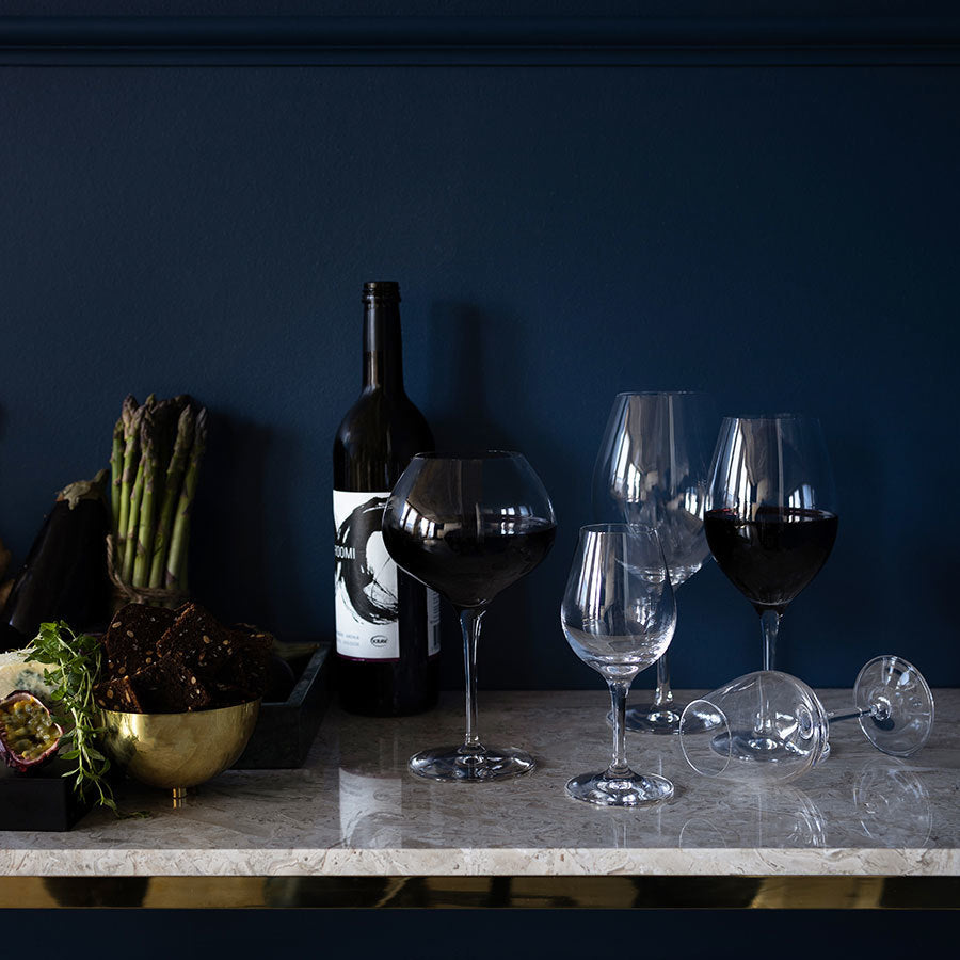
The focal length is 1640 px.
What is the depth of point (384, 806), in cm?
101.6
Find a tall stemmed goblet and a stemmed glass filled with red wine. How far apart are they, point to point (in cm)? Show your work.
Tall stemmed goblet: pixel (660, 496), depth ≈ 114.2 cm
Stemmed glass filled with red wine: pixel (771, 523), depth ≈ 109.3 cm
Gap across the image ≈ 7.1 cm
Depth gap = 114.2 - 109.3 = 4.9 cm
Straight-line distance = sqrt(gap across the image^2 + depth gap^2) = sqrt(7.1^2 + 4.9^2) = 8.6 cm
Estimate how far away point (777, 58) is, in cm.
123.9
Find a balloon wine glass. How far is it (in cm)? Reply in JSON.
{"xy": [469, 569], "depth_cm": 105.4}
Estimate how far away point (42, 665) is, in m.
1.029
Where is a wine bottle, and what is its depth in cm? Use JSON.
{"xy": [362, 556], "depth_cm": 115.9}
